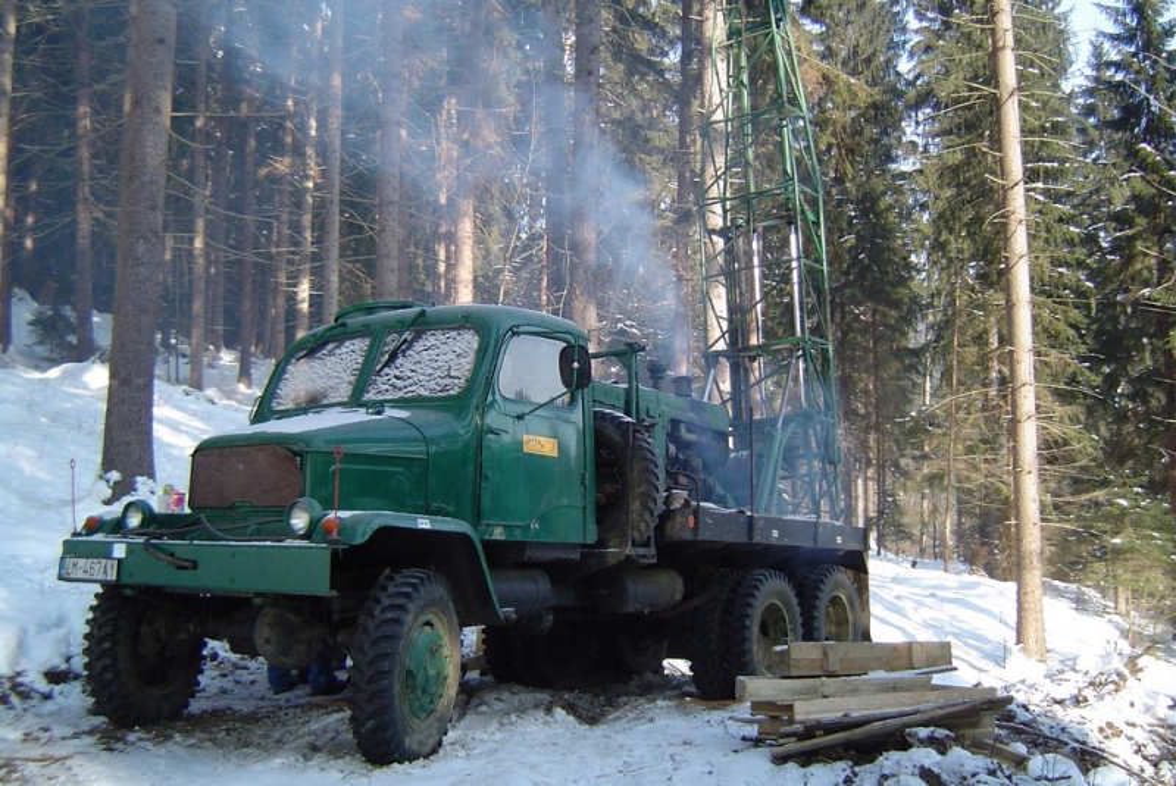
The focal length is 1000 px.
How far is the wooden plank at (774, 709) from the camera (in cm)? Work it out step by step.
Endpoints: (750, 709), (793, 709)
Real size: about 25.8 cm
Size in pixels = 793 - 750 = 43 px
Depth = focal length * real size / size in pixels = 1000 * 25.8 / 43 = 600.0 cm
